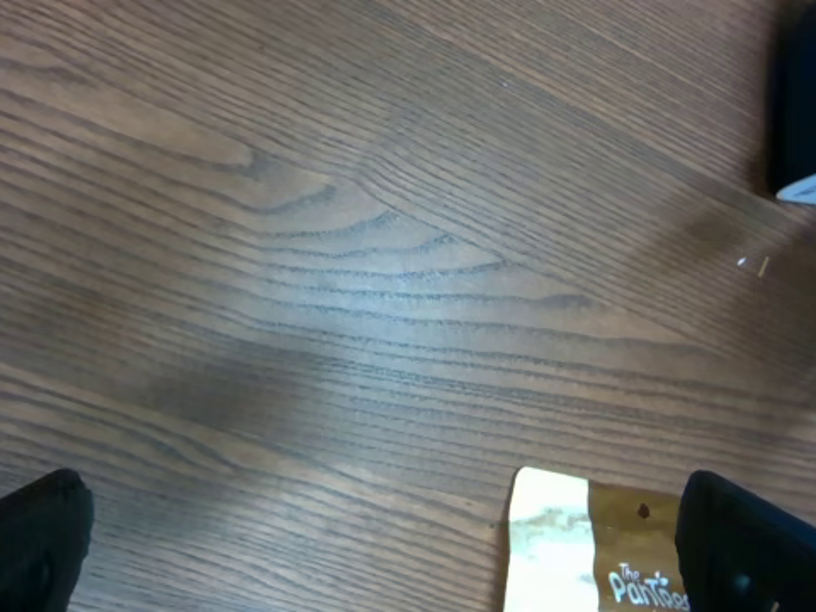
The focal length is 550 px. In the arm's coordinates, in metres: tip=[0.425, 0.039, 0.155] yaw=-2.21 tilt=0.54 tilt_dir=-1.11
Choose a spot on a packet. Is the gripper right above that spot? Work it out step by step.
Packet: at (592, 561)
Going straight down, the gripper lands at: (280, 385)
Offset right in the image ≈ 0.151 m
Offset up in the image ≈ -0.088 m
Image right, in the arm's axes = (cos(yaw), sin(yaw)) = (cos(-2.21), sin(-2.21)) = (-0.597, -0.803)
Image up, in the arm's axes = (-sin(yaw), cos(yaw)) = (0.803, -0.597)
Move = offset right * image right + offset up * image up = 0.151 * (-0.597, -0.803) + (-0.088) * (0.803, -0.597) = (-0.161, -0.069) m
Goal = tip + move = (0.425, 0.039) + (-0.161, -0.069) = (0.264, -0.030) m
Distance to move = sqrt((-0.161)^2 + (-0.069)^2) = 0.175 m
Lined up (within 0.02 m)? 0.175 >= 0.02, so no
